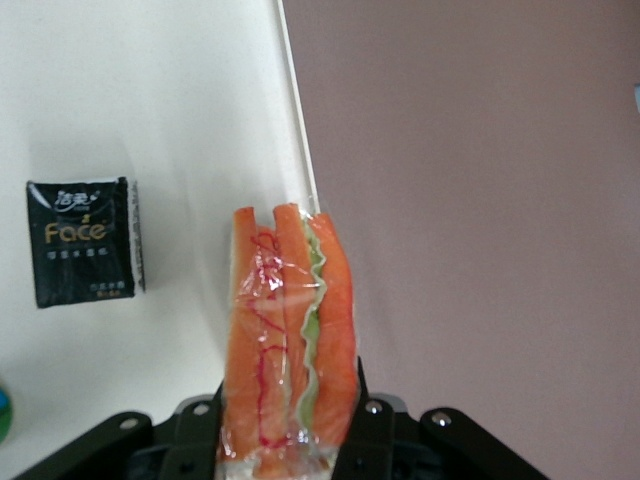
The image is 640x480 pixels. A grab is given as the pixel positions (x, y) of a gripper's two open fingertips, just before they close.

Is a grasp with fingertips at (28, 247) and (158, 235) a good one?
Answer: Yes

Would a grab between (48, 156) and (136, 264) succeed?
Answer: No

